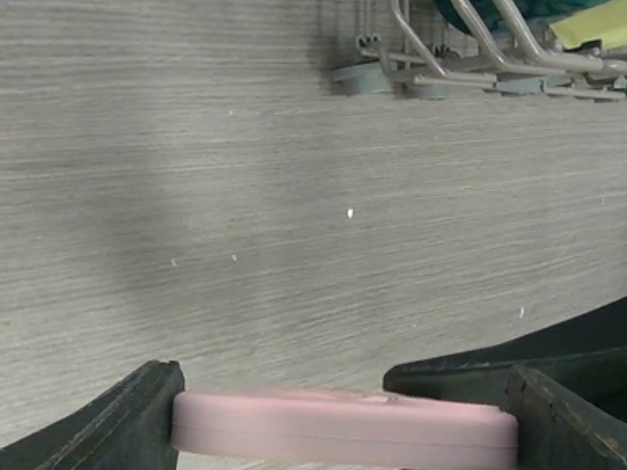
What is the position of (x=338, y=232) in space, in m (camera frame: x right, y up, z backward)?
(0.016, 0.001, -0.396)

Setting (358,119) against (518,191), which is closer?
(358,119)

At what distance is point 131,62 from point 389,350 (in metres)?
0.236

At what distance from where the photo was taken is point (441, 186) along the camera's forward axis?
43.4cm

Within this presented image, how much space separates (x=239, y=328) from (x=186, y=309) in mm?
34

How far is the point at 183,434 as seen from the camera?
126 millimetres

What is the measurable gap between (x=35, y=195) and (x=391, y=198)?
207 mm

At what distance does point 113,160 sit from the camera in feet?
1.063

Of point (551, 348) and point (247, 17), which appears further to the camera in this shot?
point (247, 17)

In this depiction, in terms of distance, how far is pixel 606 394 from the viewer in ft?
0.684

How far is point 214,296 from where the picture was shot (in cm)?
35.9

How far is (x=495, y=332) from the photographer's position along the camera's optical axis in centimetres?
48.1

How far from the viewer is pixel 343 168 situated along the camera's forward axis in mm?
392

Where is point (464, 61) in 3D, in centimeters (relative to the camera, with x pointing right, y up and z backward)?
(6.8, 7.8, -29.3)

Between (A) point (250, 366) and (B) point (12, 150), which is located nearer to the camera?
(B) point (12, 150)

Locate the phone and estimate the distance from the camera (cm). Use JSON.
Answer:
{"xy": [343, 431], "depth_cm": 12.2}

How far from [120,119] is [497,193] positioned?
267mm

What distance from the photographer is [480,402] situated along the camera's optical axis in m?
0.216
